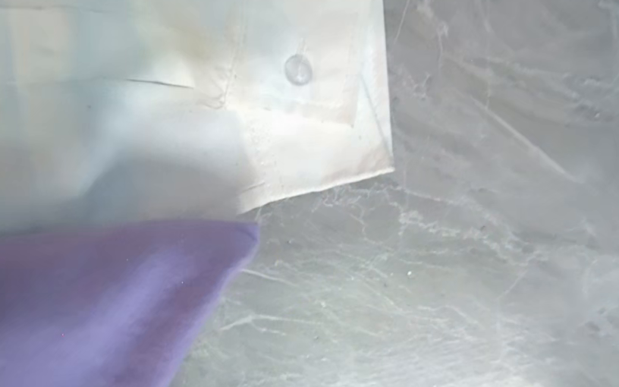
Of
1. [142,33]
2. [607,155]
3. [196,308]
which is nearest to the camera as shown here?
[196,308]

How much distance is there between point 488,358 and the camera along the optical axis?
240 millimetres

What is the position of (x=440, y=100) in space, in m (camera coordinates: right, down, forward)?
(0.061, -0.040, 0.227)

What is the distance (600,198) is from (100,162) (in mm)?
219

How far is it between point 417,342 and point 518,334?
0.050 meters

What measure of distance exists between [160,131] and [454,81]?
12.8cm

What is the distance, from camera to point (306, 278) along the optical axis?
0.234m

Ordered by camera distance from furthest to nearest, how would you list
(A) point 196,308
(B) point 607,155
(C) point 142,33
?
(B) point 607,155 → (C) point 142,33 → (A) point 196,308

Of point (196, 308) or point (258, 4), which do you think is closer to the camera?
point (196, 308)

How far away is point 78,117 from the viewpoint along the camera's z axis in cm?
18.5

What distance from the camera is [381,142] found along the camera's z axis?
22.8cm

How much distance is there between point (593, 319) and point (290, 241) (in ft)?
0.505

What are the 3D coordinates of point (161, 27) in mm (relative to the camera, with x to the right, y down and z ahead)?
(-56, -62, 207)

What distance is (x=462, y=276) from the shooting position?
235 millimetres

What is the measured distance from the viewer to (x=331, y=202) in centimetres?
23.1

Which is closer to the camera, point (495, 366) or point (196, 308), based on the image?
point (196, 308)

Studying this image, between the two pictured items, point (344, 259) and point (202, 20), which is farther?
point (344, 259)

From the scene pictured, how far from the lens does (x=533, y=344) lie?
24.0 cm

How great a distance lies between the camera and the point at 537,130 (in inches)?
9.03

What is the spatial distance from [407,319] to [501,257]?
0.173ft

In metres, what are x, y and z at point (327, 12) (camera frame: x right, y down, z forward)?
(0.009, -0.074, 0.217)

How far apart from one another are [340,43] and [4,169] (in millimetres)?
128

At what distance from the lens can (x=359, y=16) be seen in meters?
0.219
